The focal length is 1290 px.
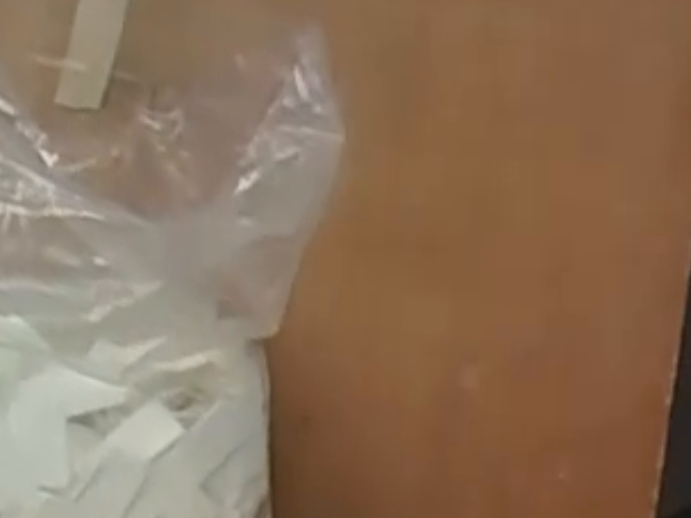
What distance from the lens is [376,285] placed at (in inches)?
20.84

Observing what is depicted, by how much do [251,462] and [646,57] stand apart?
23.5 centimetres

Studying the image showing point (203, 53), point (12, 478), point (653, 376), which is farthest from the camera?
point (653, 376)

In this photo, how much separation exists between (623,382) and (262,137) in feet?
0.65

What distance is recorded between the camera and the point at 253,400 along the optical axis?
20.25 inches

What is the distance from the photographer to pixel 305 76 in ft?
1.57

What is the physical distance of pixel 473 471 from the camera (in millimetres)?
576

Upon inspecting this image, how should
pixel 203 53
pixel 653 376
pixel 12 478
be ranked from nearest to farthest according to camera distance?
pixel 12 478 → pixel 203 53 → pixel 653 376

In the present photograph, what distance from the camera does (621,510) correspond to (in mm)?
582

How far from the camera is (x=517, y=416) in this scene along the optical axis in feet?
1.85

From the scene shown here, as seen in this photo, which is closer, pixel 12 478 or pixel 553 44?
pixel 12 478

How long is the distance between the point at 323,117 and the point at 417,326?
0.373ft

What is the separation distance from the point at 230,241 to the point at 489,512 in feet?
0.65

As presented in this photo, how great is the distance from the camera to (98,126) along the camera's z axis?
531 mm

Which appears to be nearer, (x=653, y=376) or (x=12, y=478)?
(x=12, y=478)

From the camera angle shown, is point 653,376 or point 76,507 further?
point 653,376

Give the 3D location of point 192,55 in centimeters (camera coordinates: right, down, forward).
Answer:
(-6.0, -8.0, 50.6)

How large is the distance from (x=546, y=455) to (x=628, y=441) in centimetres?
3.5

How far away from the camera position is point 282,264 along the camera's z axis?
45.8 centimetres

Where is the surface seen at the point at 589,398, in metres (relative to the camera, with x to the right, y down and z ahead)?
(0.104, 0.060, 0.560)

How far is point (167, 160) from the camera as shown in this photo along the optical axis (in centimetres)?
53.6

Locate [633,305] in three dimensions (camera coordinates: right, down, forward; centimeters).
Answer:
(12.0, 2.0, 55.4)

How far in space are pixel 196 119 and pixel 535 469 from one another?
0.21 metres
